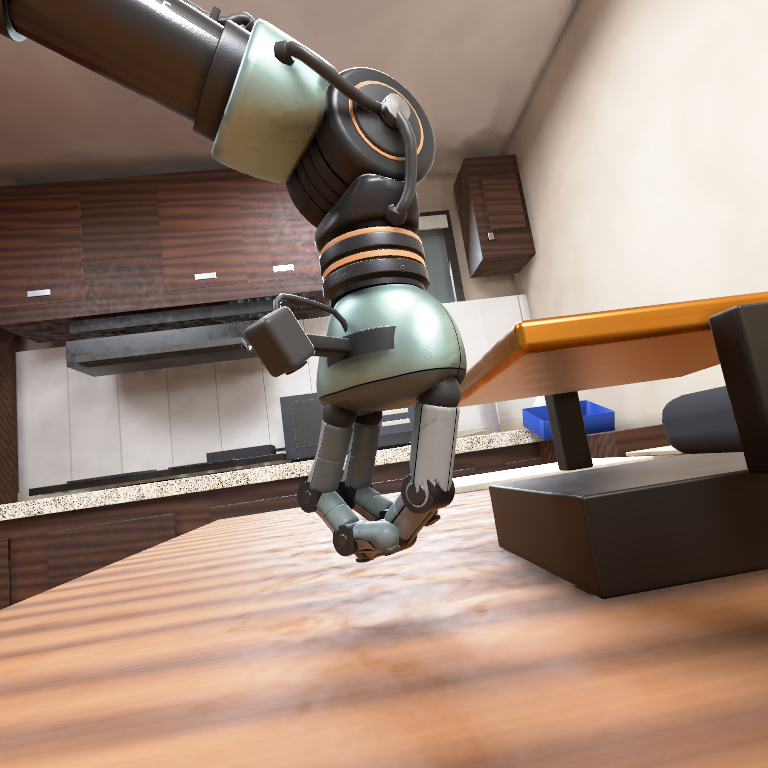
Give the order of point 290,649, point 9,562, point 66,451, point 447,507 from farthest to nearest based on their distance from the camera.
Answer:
point 66,451
point 9,562
point 447,507
point 290,649

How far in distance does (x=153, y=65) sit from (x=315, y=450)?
6.631 ft

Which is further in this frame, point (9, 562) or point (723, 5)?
point (9, 562)

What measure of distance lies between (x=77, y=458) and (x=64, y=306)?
771 millimetres

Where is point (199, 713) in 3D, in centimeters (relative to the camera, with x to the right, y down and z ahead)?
(-6.8, 12.2, 17.7)

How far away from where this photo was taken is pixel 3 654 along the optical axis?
0.291 metres

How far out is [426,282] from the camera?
26.4cm

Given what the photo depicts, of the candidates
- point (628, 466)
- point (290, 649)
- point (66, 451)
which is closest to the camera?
point (290, 649)

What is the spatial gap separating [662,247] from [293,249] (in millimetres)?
1621

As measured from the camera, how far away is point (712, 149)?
139.9 centimetres

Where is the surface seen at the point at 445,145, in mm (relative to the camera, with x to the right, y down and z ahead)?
(352, -1366, 2750)

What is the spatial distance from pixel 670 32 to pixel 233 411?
2354 mm

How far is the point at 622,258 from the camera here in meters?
1.877

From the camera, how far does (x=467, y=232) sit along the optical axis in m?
2.782

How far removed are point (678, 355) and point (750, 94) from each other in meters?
1.422

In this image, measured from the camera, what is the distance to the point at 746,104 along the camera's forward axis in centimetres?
127.5

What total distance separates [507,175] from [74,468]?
9.086 feet

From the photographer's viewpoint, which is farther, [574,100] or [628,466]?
[574,100]

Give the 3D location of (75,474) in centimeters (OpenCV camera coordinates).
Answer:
(-156.8, 46.0, 244.1)

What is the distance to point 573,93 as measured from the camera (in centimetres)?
206.4

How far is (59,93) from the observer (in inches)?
79.99

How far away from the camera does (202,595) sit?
0.372 m

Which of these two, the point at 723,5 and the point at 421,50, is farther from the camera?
the point at 421,50
